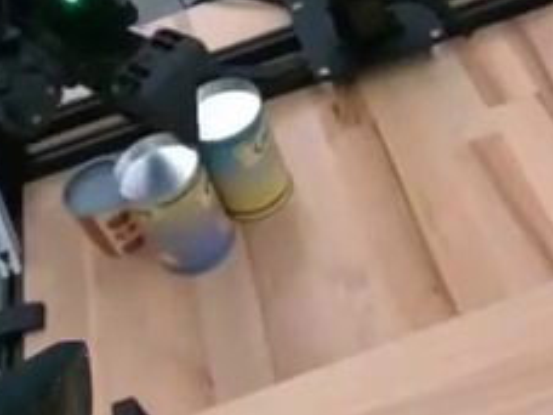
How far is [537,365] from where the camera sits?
36.9cm

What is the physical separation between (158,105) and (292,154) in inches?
9.83

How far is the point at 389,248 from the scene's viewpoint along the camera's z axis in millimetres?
610

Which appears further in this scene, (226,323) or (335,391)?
(226,323)

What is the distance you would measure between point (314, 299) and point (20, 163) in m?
0.339

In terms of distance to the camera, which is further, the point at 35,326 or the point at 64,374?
the point at 35,326

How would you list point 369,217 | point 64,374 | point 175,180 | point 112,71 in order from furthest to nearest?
point 369,217
point 175,180
point 112,71
point 64,374

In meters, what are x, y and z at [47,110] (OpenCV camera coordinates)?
(-0.137, -0.058, 0.474)

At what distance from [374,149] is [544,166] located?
5.57 inches

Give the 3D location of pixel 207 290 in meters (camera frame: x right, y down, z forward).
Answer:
(-0.055, 0.066, 0.629)

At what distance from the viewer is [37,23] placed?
1.535 feet

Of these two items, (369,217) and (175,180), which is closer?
(175,180)

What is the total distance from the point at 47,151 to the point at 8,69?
31.4cm

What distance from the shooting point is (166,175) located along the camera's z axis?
1.915ft

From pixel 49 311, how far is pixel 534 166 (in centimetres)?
41.4

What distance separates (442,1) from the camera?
0.737 metres

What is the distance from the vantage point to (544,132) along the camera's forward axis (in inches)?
25.43

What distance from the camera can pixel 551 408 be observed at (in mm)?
353

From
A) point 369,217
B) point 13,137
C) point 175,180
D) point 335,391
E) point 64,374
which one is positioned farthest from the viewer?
point 13,137

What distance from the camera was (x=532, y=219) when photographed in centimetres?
59.5

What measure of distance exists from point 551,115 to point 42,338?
0.459 m

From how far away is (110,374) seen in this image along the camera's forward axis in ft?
1.966

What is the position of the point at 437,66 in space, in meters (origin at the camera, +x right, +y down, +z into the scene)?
(0.149, -0.129, 0.726)
